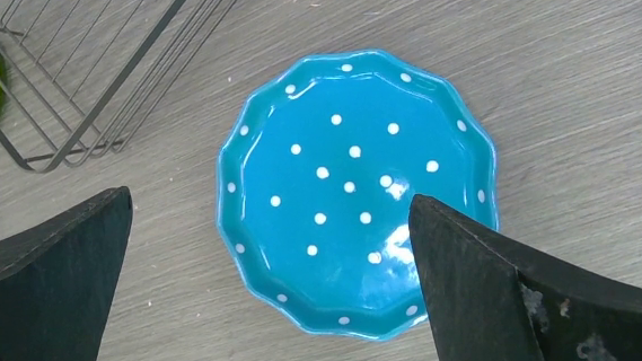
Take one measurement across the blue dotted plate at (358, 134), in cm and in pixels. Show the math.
Physical size ≈ 19.4 cm
Opposite edges: (264, 301), (440, 77)
Size in pixels = sqrt((440 - 264)^2 + (301 - 77)^2) = 285 px
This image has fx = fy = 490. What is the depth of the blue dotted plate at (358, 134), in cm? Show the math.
Depth = focal length * physical size / size in pixels = 490 * 19.4 / 285 = 33.4 cm
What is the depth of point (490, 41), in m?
0.351
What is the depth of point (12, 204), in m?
0.501
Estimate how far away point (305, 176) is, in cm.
35.7
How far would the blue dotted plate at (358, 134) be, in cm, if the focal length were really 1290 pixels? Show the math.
Depth = focal length * physical size / size in pixels = 1290 * 19.4 / 285 = 87.8 cm
